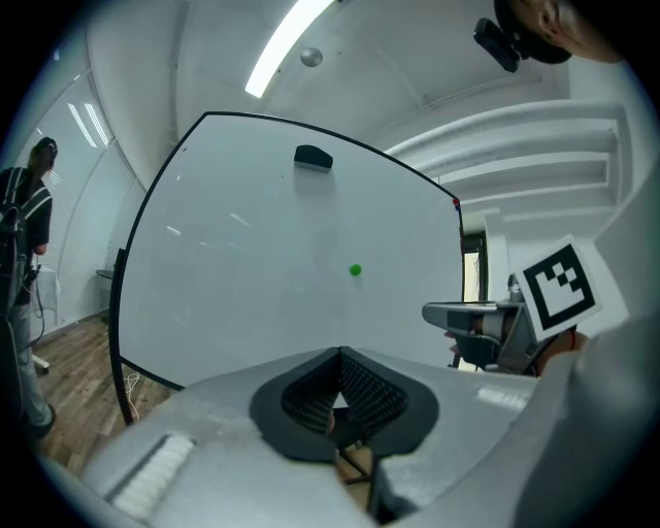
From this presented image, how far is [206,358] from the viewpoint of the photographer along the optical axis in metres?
0.28

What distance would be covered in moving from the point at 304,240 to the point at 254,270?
0.485ft

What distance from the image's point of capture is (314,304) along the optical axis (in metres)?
0.38

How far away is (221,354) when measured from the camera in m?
0.30

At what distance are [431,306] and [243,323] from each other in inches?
14.92

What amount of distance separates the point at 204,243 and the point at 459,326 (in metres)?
0.51

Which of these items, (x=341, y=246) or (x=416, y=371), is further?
(x=341, y=246)

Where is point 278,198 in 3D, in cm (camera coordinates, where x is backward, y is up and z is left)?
(-39.5, 18.5, 15.1)

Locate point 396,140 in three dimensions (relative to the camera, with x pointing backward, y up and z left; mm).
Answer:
(-1331, 1335, -669)

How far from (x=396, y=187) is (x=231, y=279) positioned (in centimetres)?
61.1

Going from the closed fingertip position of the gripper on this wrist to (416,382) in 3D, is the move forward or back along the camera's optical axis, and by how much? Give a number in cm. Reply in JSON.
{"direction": "back", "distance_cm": 5.3}

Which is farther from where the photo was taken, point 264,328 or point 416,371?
point 264,328

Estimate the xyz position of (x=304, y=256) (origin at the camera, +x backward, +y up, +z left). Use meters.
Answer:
(-0.393, 0.024, 0.074)

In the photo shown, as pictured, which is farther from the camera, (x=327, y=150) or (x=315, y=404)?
(x=327, y=150)

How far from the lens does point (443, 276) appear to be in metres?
0.53

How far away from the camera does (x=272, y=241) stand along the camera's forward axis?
0.38m

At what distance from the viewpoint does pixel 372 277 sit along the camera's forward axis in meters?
0.44

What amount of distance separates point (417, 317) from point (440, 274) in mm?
197

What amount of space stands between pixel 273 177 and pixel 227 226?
0.19m

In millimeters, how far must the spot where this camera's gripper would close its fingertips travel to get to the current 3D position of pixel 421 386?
65

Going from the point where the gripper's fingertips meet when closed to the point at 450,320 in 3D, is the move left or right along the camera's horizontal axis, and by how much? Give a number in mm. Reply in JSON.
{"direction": "right", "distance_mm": 116}

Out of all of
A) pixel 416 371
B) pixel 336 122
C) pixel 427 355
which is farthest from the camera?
pixel 336 122

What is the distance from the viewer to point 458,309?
132 millimetres

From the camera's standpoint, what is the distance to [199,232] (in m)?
0.32

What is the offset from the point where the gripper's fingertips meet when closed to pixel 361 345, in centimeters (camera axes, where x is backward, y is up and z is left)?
(-29.0, -17.1, -6.9)

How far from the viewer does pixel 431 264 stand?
515 millimetres

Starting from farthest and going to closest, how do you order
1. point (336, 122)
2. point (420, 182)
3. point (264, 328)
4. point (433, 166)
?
1. point (336, 122)
2. point (433, 166)
3. point (420, 182)
4. point (264, 328)
